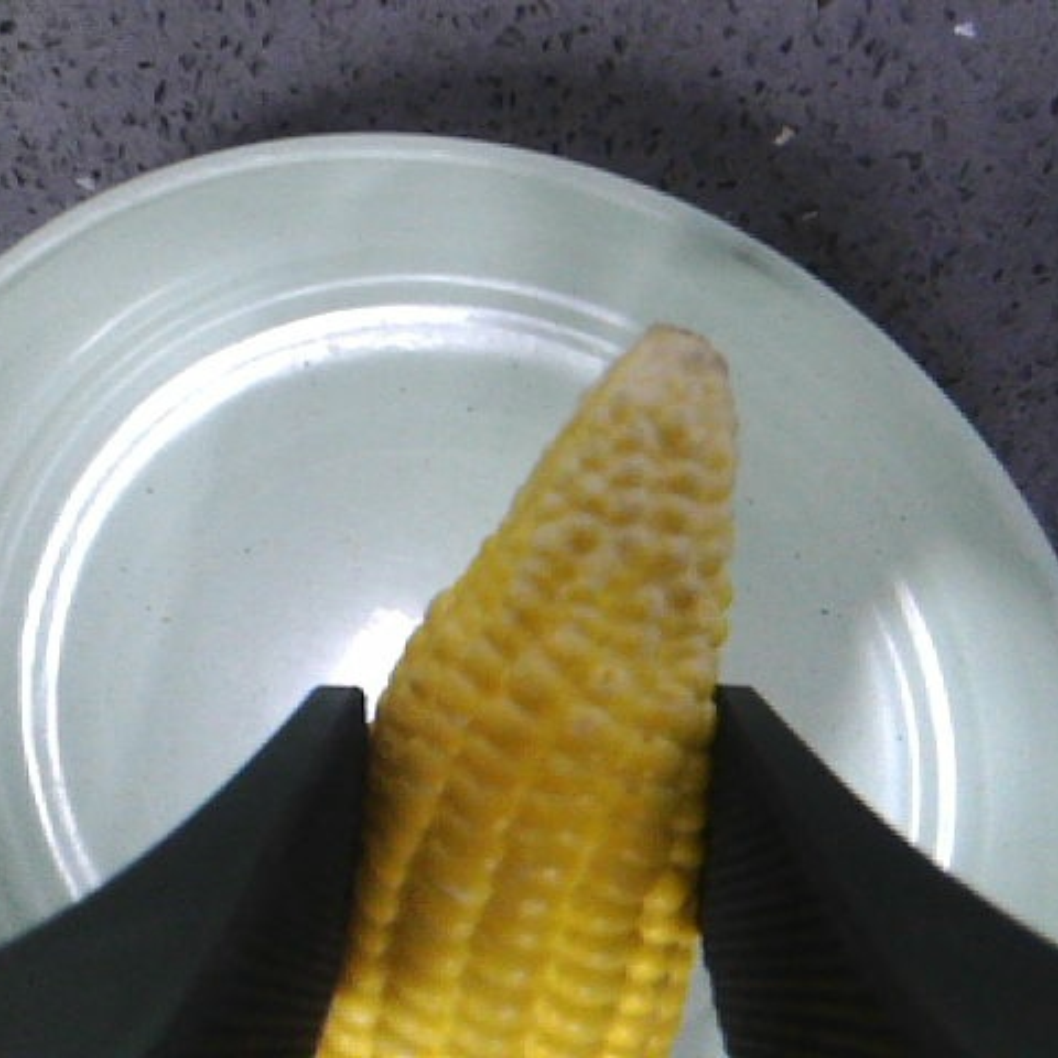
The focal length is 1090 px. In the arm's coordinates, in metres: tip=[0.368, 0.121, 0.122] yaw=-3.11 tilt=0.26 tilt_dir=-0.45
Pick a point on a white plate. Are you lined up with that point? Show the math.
White plate: pixel (168, 483)
Where the gripper would land: (534, 769)
Gap right in the picture ~ -0.066 m
Gap up in the picture ~ 0.018 m
Picture right, in the arm's axes = (cos(yaw), sin(yaw)) = (cos(-3.11), sin(-3.11)) = (-1.000, -0.032)
Picture up, in the arm's axes = (-sin(yaw), cos(yaw)) = (0.032, -1.000)
Move = gap right * picture right + gap up * picture up = -0.066 * (-1.000, -0.032) + 0.018 * (0.032, -1.000) = (0.067, -0.016) m
Target = tip + move = (0.368, 0.121) + (0.067, -0.016) = (0.435, 0.105) m
Length of the move = sqrt(0.067**2 + (-0.016)**2) = 0.069 m
Lined up (within 0.02 m)? 0.069 >= 0.02, so no
